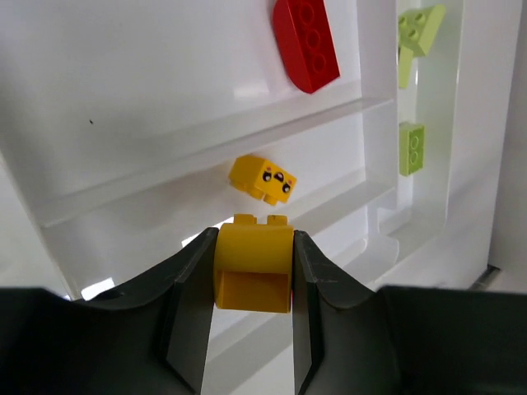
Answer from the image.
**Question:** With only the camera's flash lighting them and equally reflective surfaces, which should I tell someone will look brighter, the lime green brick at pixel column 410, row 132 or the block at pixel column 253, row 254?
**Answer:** the block

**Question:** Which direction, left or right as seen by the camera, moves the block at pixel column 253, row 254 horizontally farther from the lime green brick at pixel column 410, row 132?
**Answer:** left

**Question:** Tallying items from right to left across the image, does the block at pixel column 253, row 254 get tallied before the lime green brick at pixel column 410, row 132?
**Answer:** no

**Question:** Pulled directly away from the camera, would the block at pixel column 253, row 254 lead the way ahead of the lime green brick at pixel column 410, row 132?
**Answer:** no

